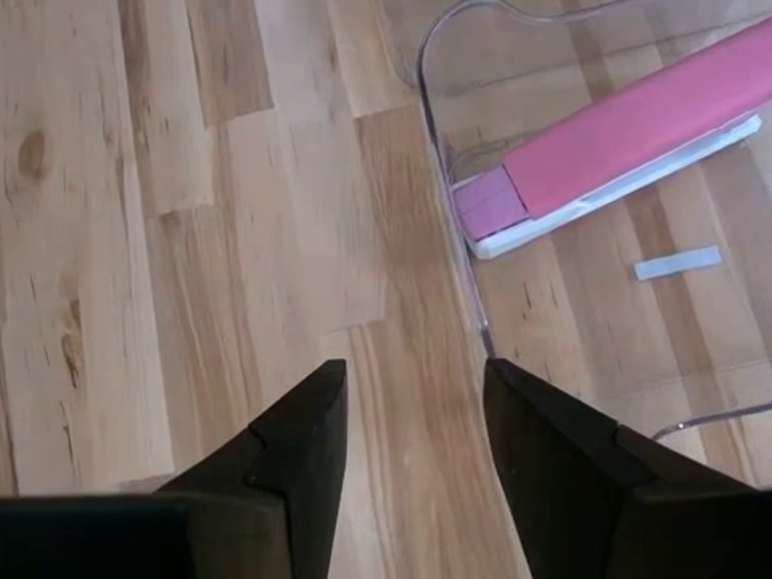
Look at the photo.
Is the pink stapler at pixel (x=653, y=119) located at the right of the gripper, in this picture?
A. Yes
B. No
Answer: A
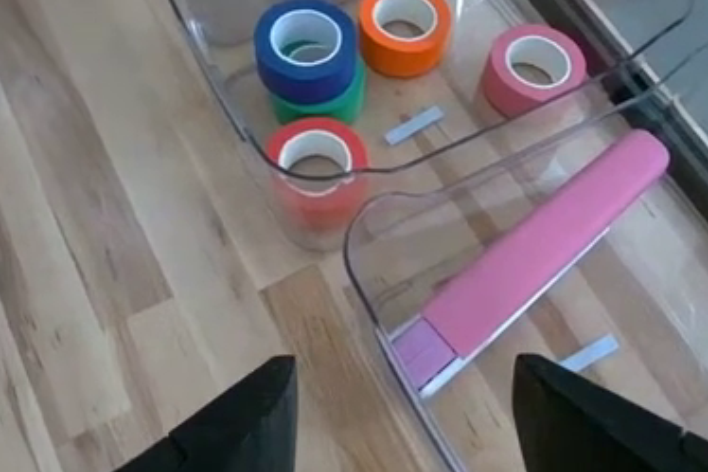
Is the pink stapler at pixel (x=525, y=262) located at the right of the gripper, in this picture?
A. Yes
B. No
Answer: A
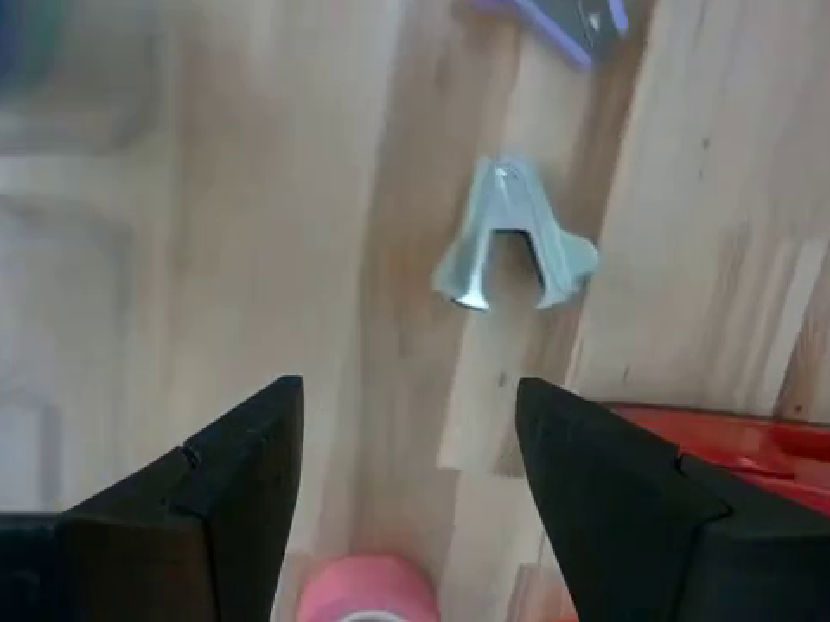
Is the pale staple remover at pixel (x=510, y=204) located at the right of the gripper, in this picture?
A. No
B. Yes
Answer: B
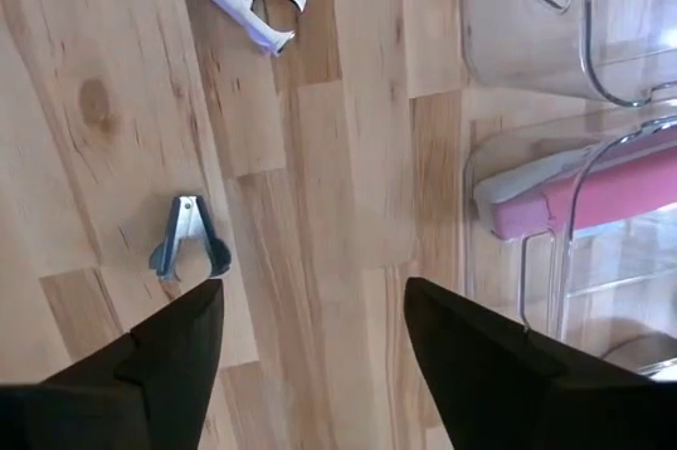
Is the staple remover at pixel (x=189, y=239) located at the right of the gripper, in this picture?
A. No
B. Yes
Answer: A
